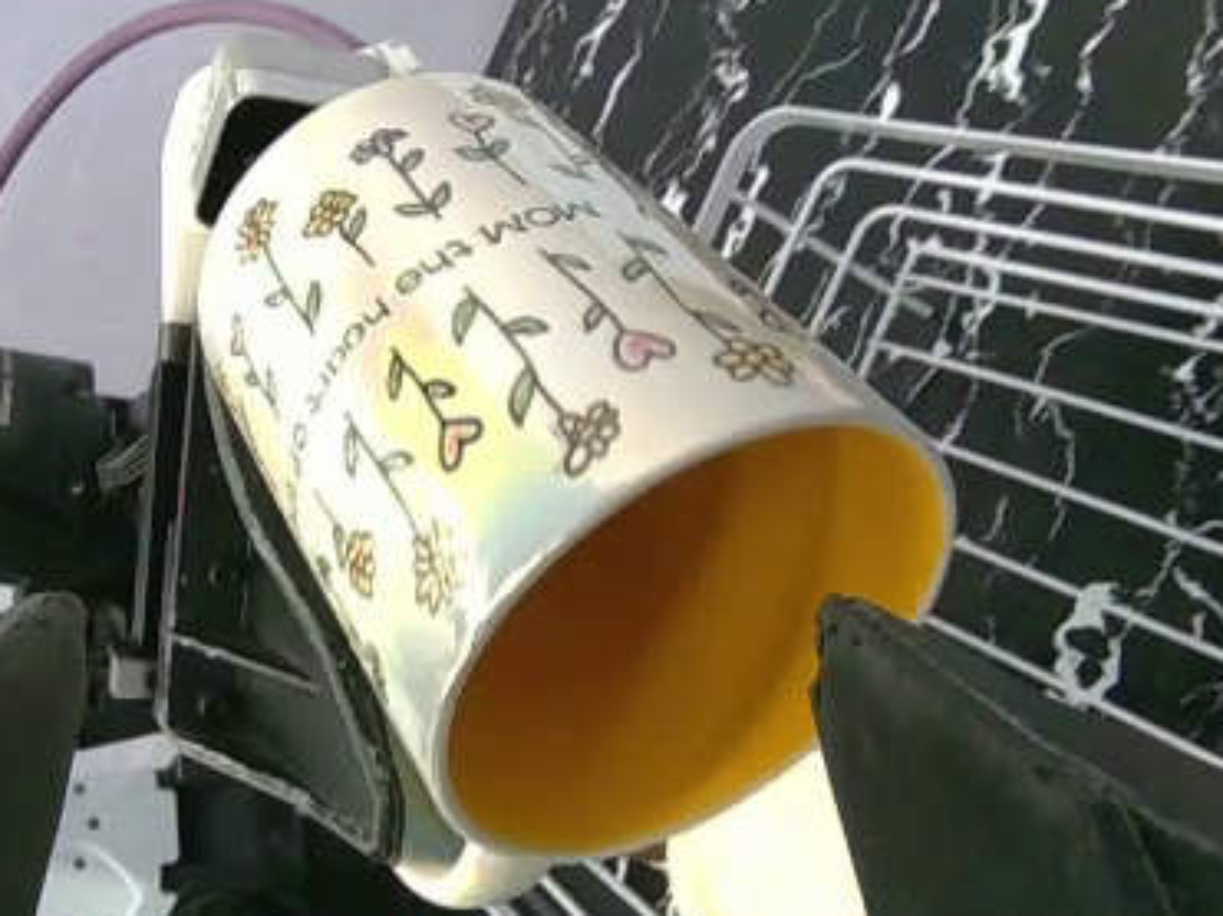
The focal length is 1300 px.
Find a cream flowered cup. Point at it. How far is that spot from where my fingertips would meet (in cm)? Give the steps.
Where the fingertips would meet: pixel (439, 617), depth ≈ 14.9 cm
Cream flowered cup: pixel (578, 482), depth ≈ 15.9 cm
Forward = object depth − fingertip depth = 15.9 − 14.9 = 1.0 cm
Right of the fingertips ≈ 1.7 cm
Down from the fingertips ≈ -1.5 cm
Distance = √(forward² + right² + down²) = √(1.0² + 1.7² + (-1.5)²) = 2.5 cm
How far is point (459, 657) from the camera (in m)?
0.16
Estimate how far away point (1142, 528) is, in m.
0.44
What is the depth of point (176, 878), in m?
0.56
